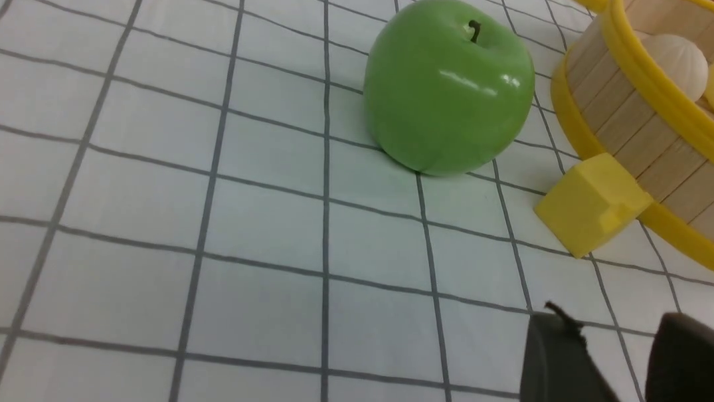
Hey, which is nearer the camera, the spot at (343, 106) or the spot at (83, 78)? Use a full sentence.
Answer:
Comparing how far the spot at (343, 106) and the spot at (83, 78) are from the camera, the nearer is the spot at (83, 78).
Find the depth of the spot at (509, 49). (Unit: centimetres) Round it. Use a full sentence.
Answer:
Along the camera's viewing axis, the spot at (509, 49) is 25 centimeters out.
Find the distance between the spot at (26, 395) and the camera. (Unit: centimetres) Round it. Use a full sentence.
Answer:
The distance between the lens and the spot at (26, 395) is 16 centimeters.
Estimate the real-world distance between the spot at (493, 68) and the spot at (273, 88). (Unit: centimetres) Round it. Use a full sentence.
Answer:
A straight line from the spot at (493, 68) to the spot at (273, 88) would be 10 centimeters long.
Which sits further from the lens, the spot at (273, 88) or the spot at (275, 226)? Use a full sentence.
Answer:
Comparing the spot at (273, 88) and the spot at (275, 226), the more distant object is the spot at (273, 88).
